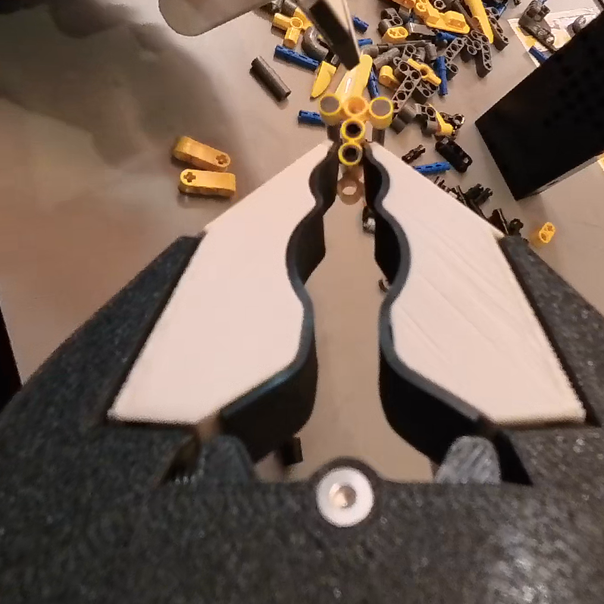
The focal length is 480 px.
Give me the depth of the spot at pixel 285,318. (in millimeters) Approximately 82 mm.
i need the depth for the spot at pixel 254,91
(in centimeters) That's 22.7 cm.
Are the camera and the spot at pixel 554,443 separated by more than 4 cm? yep
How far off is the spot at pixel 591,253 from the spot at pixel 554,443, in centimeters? Around 26.4 cm.
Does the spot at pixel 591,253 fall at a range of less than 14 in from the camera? yep
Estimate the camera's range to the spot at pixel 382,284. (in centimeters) Looks like 22.4 cm.
